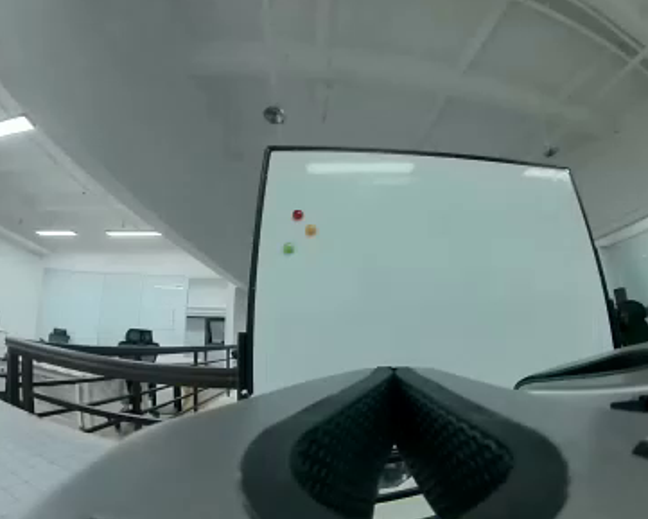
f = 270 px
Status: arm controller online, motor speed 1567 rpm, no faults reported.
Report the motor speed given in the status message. The motor speed is 1567 rpm.
Check whether the spot at <449, 306> lies at a greater depth than the spot at <411, 182>. Answer yes or no. No.
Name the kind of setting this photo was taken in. An indoor office-like room
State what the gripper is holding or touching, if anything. The gripper doesn't appear to be holding anything.
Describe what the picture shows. A dark gripper points toward a large whiteboard with red, orange and green round pieces on it, in a white room with black railings and office chairs to the left.
How far away from the viewer does the whiteboard seen at <410, 266> sit in cm? Answer in a sentence. The distance from the camera to the whiteboard seen at <410, 266> is 71.9 centimetres.
